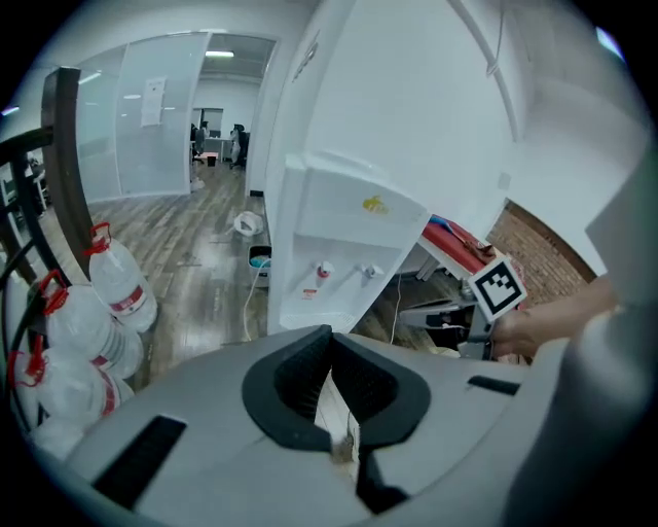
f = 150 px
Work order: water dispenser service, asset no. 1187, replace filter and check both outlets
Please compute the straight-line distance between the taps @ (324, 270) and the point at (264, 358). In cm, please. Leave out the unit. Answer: 22.2
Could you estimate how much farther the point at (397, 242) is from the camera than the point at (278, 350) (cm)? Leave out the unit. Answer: 23.5
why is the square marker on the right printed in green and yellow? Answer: It isn't, the square marker is black and white.
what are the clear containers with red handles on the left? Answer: Large plastic water bottles
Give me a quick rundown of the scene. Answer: A black-jawed gripper points into an indoor space with a wood-look floor and white walls. A white water dispenser stands in the middle, with large plastic bottles on the left and a person's arm near a black and white marker on the right. Behind it, a doorway beside frosted glass panels opens into another room.
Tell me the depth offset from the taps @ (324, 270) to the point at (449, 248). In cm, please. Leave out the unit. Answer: 17.2
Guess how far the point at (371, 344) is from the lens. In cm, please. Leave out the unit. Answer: 8.8
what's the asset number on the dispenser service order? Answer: The asset number is 1187.
